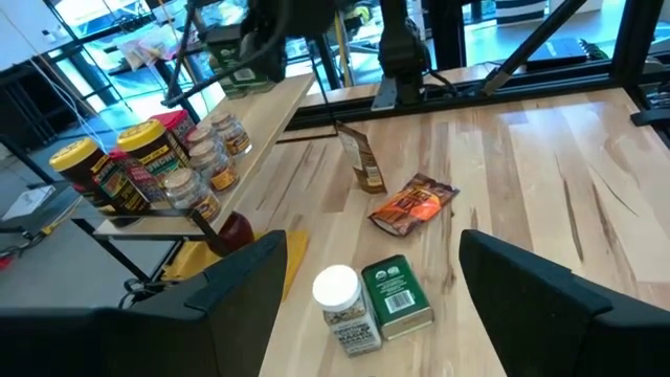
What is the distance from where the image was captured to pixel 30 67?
348.6 centimetres

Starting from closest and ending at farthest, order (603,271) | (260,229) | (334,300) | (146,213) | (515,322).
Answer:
(515,322), (334,300), (603,271), (146,213), (260,229)

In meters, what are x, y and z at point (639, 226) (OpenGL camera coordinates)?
(0.348, -0.040, -0.387)

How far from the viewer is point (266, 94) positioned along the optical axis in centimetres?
62.7

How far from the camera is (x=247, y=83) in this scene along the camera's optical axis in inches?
25.10

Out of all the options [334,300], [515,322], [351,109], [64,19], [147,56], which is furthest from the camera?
[64,19]

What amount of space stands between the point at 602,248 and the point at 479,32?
2963 millimetres

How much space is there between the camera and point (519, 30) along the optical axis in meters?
2.637

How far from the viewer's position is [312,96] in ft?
2.934

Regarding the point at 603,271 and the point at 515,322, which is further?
the point at 603,271

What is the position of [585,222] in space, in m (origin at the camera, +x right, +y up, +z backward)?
(0.304, -0.038, -0.412)

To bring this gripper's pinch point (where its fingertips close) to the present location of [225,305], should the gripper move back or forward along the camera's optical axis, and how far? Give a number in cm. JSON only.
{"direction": "back", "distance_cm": 4.5}

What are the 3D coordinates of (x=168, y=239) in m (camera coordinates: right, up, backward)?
(-0.202, -0.056, -0.401)

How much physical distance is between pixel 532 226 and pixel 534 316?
41.5 cm

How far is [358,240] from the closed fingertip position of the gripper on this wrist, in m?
0.394

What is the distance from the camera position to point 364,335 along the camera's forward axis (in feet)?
1.133

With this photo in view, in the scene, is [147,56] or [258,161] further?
[147,56]

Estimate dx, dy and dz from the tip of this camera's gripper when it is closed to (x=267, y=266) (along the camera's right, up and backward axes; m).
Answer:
(-0.028, 0.000, 0.024)

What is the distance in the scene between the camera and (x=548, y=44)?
0.714m

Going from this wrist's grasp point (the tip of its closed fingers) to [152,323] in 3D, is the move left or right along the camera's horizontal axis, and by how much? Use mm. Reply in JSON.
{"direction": "left", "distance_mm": 35}

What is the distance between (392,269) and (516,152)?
301 millimetres

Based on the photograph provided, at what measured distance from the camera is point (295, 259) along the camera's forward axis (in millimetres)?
498

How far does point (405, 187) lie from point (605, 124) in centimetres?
32.8

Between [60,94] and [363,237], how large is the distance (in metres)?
4.508

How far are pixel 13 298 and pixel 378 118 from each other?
2.501 m

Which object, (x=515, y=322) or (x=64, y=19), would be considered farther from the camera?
(x=64, y=19)

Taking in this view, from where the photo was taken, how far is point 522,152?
53.3cm
